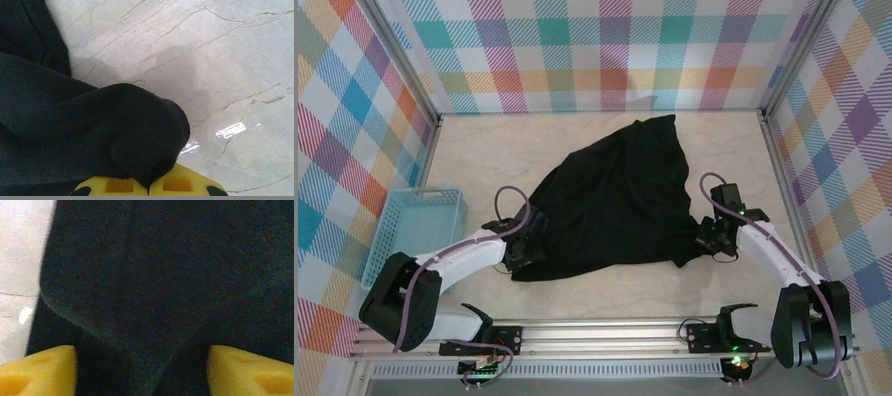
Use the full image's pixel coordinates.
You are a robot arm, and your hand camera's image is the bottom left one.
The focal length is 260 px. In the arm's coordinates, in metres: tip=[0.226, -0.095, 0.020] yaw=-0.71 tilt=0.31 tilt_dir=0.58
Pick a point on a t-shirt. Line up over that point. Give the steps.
T-shirt: pixel (150, 267)
Where the gripper would land: (141, 353)
Gap right in the picture ≈ 0.004 m
Gap up in the picture ≈ 0.032 m
Picture right, in the arm's axes = (cos(yaw), sin(yaw)) = (cos(-0.71), sin(-0.71)) = (0.758, -0.652)
Picture up, in the arm's axes = (-sin(yaw), cos(yaw)) = (0.652, 0.758)
Move = gap right * picture right + gap up * picture up = 0.004 * (0.758, -0.652) + 0.032 * (0.652, 0.758) = (0.024, 0.022) m
Target = tip + move = (0.226, -0.095) + (0.024, 0.022) = (0.250, -0.073) m
Distance to move = sqrt(0.024^2 + 0.022^2) = 0.033 m
Lined up to begin with (within 0.02 m)? 0.033 >= 0.02, so no
